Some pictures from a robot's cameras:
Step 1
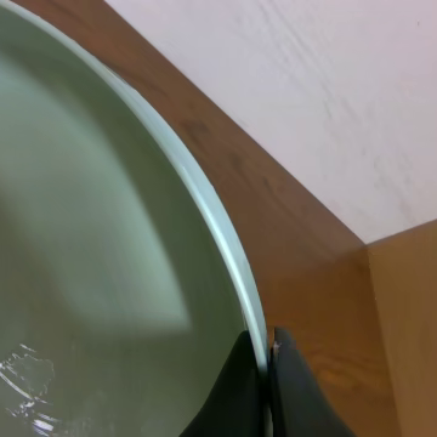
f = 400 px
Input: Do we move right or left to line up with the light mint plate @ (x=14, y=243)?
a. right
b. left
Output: b
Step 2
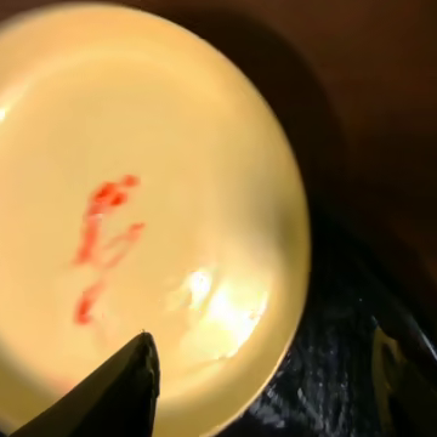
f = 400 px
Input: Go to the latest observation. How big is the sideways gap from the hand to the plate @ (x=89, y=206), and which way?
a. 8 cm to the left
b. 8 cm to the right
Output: a
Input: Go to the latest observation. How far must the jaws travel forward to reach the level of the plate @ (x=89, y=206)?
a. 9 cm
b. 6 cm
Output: a
